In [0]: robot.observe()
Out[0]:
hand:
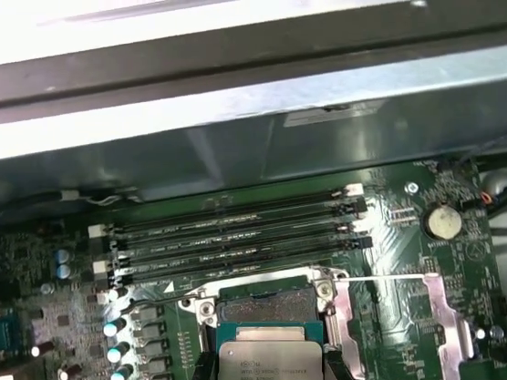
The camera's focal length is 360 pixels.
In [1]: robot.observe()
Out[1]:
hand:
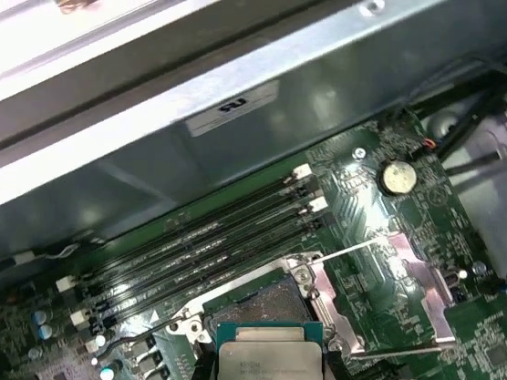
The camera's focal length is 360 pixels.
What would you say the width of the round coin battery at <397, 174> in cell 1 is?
The round coin battery at <397, 174> in cell 1: about 2.2 cm.
